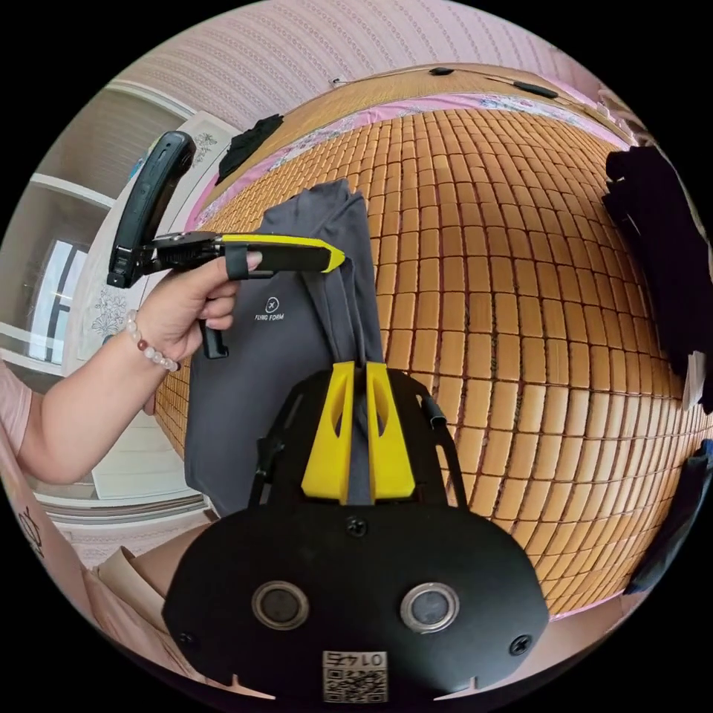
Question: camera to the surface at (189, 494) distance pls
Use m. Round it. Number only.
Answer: 1.20

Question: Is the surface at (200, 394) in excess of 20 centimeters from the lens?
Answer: Yes

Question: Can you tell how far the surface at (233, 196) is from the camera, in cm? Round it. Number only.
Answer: 55

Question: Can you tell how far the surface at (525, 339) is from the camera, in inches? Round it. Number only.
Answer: 6

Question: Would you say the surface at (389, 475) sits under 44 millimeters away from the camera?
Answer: No

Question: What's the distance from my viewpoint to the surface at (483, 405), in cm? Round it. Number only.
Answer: 16

